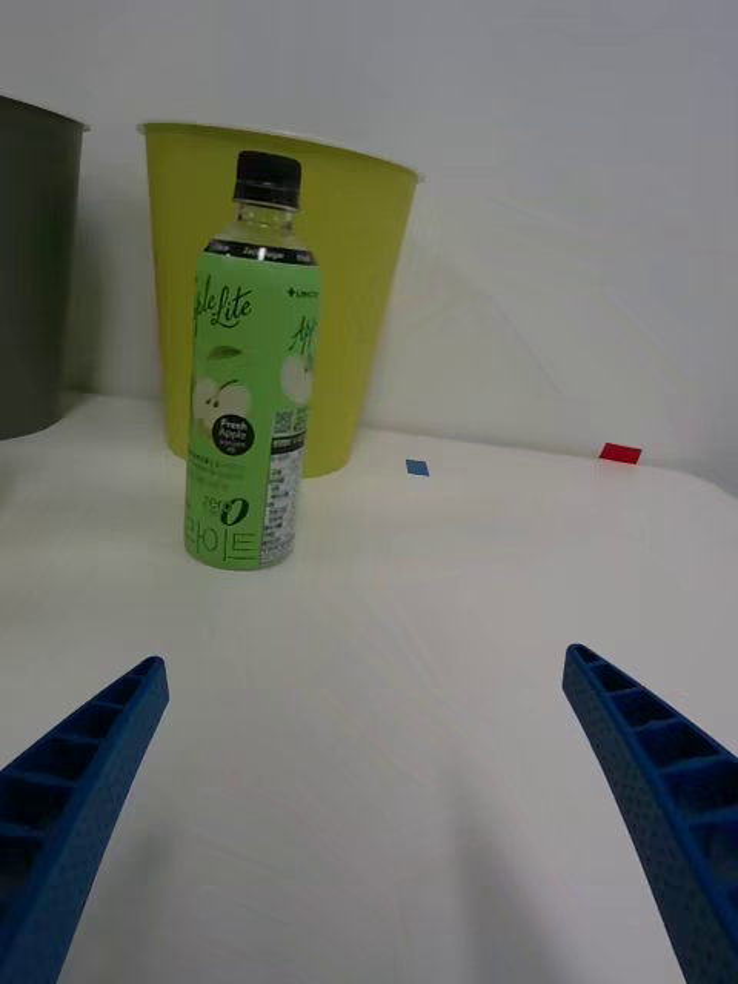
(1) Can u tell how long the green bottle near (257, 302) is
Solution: 20.7 cm
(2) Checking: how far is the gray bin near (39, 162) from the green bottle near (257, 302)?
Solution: 24.9 cm
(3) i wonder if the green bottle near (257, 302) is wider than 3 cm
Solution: Yes
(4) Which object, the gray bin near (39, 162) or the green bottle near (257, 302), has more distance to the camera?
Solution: The gray bin
